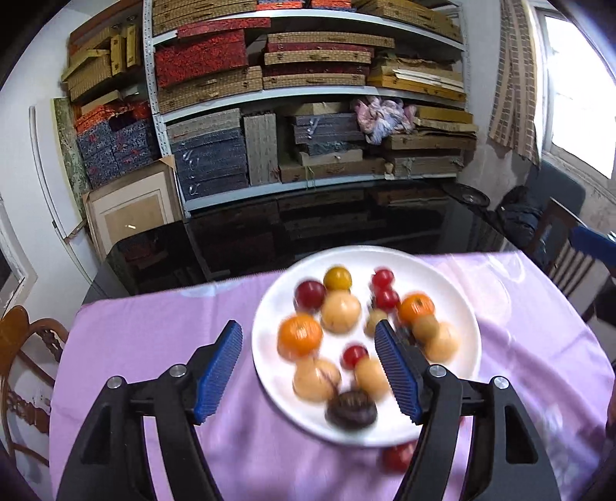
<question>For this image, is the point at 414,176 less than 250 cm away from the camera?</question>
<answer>yes</answer>
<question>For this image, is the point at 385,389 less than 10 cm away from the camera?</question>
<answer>no</answer>
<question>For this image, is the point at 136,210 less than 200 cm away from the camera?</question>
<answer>yes</answer>
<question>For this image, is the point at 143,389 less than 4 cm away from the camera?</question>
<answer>no</answer>
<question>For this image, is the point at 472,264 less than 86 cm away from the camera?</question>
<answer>yes</answer>
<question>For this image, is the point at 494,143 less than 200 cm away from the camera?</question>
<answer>yes</answer>
